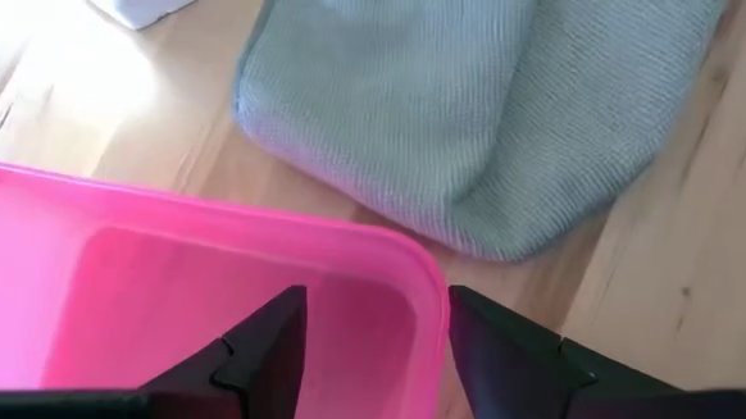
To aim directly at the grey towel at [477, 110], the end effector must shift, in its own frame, up.
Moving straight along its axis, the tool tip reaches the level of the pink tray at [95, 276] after 8cm.
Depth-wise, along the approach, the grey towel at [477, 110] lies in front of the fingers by 7cm.
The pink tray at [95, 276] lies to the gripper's left.
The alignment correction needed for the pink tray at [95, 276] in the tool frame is 13cm to the left and 3cm down.
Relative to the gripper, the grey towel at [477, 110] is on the right.
